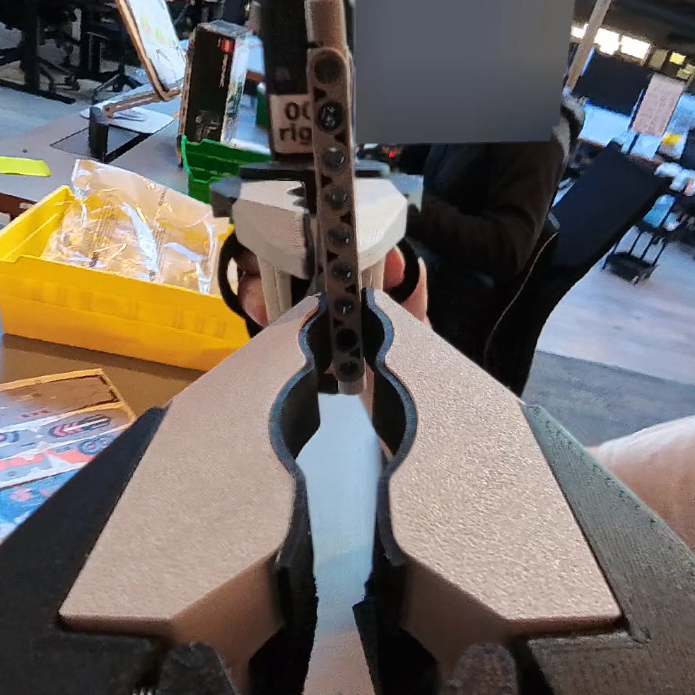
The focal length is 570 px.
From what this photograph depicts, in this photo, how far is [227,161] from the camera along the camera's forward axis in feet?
3.35

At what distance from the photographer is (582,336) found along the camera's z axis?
9.575 feet

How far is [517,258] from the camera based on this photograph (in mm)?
1153

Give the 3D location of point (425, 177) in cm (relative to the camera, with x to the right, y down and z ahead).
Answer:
(18.8, -40.0, 132.5)

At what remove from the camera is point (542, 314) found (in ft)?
4.26

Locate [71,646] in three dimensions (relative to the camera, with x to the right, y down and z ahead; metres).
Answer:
(-0.030, 0.032, 0.062)

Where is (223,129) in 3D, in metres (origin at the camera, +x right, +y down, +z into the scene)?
(-0.250, -0.454, 1.183)

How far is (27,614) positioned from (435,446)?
5.7cm

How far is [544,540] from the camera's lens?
0.238 feet

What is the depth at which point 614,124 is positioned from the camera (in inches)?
175.18

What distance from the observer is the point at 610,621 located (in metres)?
0.06

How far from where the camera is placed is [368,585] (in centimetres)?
45.5

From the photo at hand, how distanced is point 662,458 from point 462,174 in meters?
0.95

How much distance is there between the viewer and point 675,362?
2.93 metres
